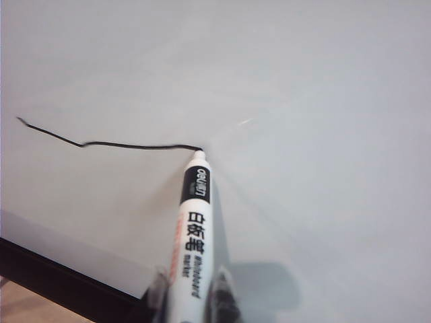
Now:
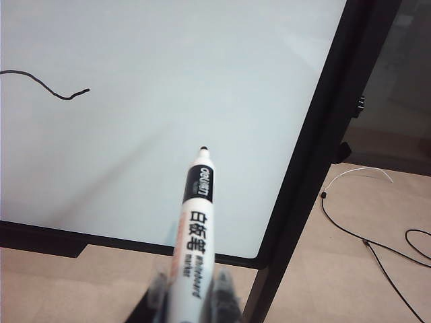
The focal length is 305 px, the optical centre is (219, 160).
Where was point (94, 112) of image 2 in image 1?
[281, 209]
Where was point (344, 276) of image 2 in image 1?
out of view
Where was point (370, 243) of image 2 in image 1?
out of view
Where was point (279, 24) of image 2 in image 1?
out of view
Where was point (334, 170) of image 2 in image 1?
out of view
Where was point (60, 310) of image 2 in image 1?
out of view
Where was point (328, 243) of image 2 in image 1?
out of view
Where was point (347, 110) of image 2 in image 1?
out of view
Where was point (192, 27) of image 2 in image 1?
out of view
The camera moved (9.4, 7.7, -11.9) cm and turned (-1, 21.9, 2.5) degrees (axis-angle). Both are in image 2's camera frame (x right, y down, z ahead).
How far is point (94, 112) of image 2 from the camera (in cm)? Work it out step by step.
Match in image 1: (281, 209)
Lens distortion: small
With the camera's turn undone = (281, 209) rotated by (1, -21.9, -2.5) degrees = (165, 203)
Disparity in y = 203 - 112 = 91 px
Pixels from centre = 203 - 160 = 43 px
Depth = (focal length * move down - pixels from centre * move ahead) / disparity = (305 * 7.7 - 43 * (-11.9)) / 91 = (2348.5 - (-511.7)) / 91 = 2860.2 / 91 = 31.4 cm
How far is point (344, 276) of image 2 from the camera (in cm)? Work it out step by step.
Match in image 1: out of view, so can't triangulate
Depth ≈ 131.1 cm
